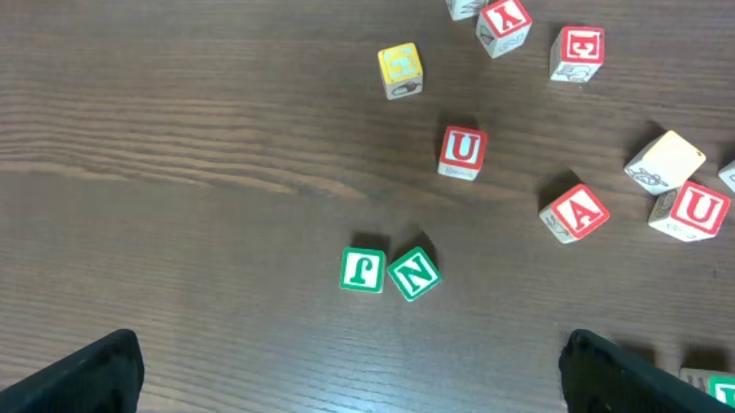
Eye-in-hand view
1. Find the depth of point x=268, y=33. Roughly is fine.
around 396mm
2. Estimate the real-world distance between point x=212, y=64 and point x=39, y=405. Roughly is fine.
around 381mm
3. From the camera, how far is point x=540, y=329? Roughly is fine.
around 324mm
